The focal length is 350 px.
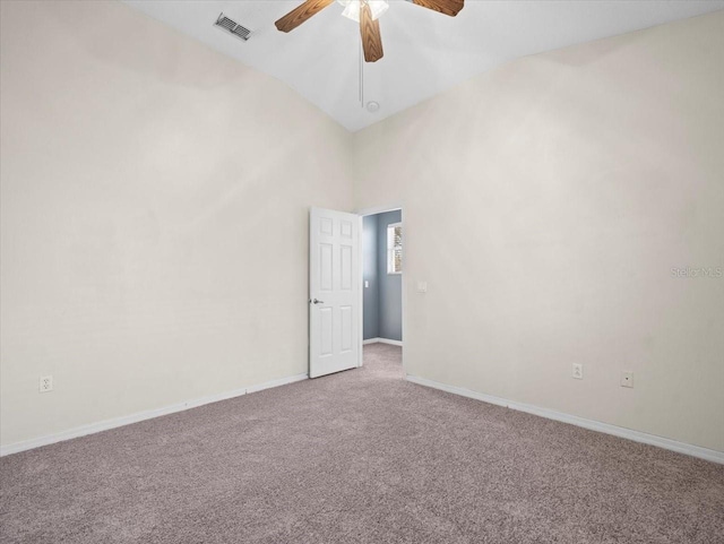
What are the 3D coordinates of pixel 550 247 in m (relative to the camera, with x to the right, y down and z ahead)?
(1.61, -0.21, 3.02)

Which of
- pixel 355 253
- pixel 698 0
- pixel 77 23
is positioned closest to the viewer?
pixel 698 0

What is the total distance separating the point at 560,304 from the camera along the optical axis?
9.68 feet

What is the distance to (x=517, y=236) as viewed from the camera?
3225 mm

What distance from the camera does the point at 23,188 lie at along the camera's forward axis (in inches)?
98.0

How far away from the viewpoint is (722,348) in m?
2.27

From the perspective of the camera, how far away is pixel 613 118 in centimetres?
268

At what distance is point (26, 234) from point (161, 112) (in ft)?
4.73

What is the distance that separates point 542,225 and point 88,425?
13.2 ft

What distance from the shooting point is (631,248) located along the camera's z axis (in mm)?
2604

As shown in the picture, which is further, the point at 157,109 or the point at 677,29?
the point at 157,109

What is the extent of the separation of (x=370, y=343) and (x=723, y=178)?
5.02 m

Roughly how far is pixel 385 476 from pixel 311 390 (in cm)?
178

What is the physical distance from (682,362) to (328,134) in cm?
413

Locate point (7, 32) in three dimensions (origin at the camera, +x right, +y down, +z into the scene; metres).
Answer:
(-2.45, -1.66, 2.44)

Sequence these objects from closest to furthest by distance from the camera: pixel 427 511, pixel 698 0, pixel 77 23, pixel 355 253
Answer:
pixel 427 511, pixel 698 0, pixel 77 23, pixel 355 253

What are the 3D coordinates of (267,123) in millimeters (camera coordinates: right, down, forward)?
(-1047, -1642, 3910)

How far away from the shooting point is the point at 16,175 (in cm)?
247

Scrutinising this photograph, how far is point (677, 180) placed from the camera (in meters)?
2.43

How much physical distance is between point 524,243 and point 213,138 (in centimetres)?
313

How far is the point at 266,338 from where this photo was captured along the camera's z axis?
387 cm

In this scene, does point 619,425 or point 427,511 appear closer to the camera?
point 427,511
